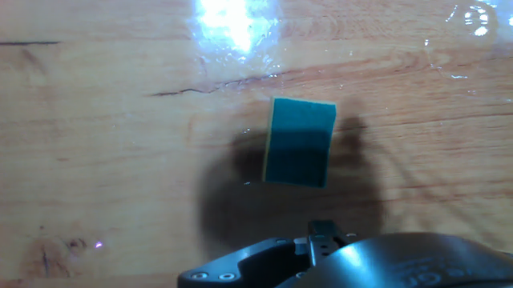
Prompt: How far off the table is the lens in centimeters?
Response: Roughly 41.1 centimeters

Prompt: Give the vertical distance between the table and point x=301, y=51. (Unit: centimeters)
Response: Roughly 0.0 centimeters

